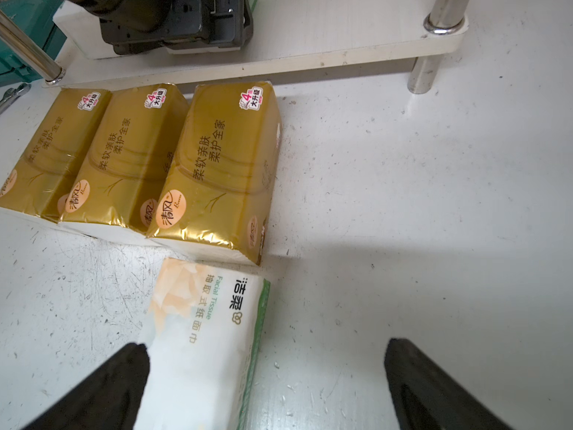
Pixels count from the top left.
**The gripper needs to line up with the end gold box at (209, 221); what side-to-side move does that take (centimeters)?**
Left by 4 cm.

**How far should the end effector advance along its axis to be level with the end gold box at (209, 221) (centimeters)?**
11 cm.

